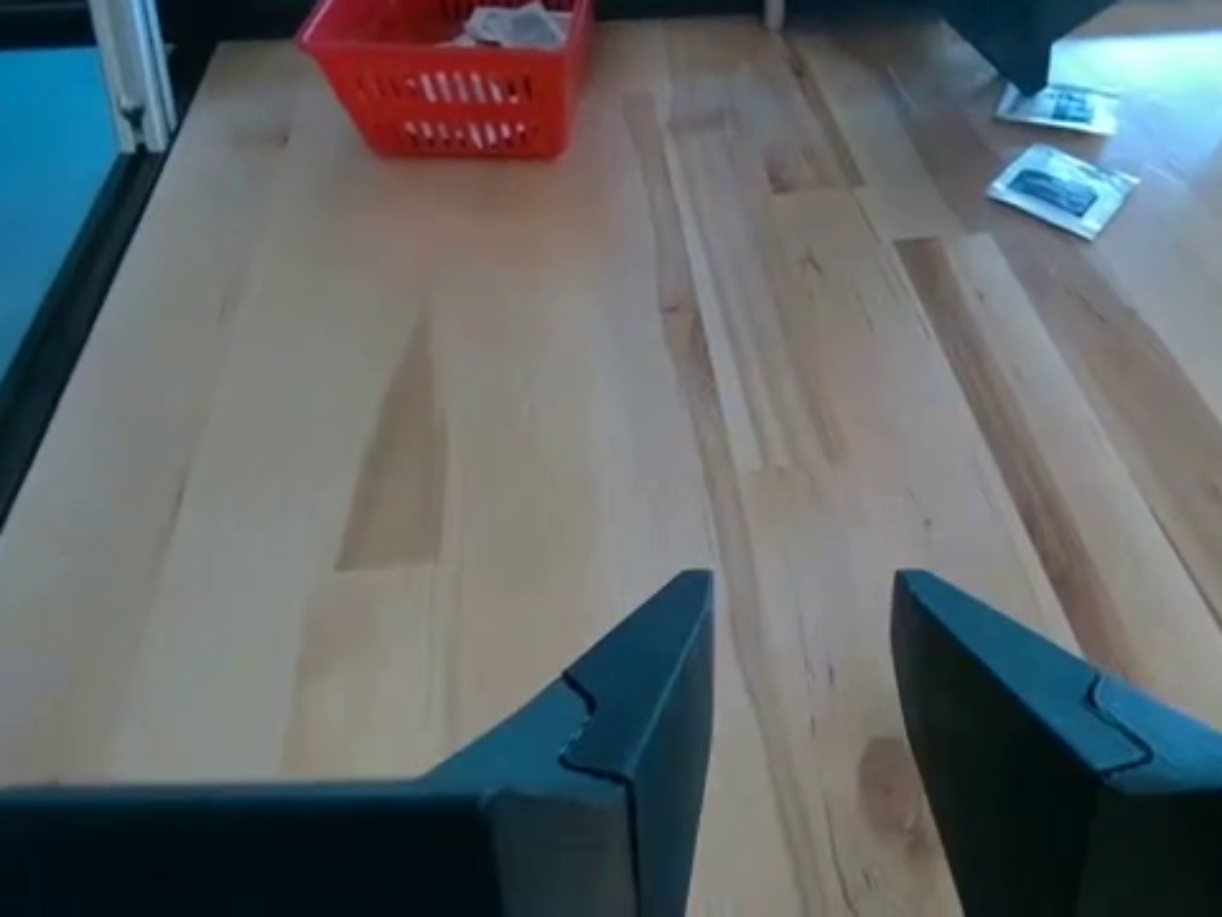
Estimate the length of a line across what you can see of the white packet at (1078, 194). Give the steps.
Physical size ≈ 5.4 cm
Endpoints: (1008, 165), (1116, 210)
Size in the image = √((1116 - 1008)² + (210 - 165)²) = 117 px
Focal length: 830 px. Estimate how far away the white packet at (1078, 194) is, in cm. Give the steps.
Distance = focal length · physical size / size in the image = 830 · 5.4 / 117 = 38.3 cm
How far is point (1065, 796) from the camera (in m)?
0.06
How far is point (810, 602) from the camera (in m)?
0.25
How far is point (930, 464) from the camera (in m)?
0.28
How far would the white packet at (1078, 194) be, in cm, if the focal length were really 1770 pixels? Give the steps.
Distance = focal length · physical size / size in the image = 1770 · 5.4 / 117 = 81.7 cm
